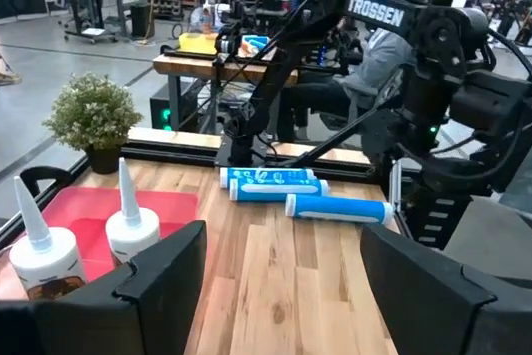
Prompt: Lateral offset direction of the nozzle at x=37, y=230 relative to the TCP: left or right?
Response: I'm going with left.

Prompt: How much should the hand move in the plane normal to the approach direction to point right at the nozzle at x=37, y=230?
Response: It's 19.3 cm to the left and 7.0 cm down in the gripper's frame.

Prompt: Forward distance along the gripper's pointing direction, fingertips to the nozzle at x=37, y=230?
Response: 13.5 cm from the fingertips.

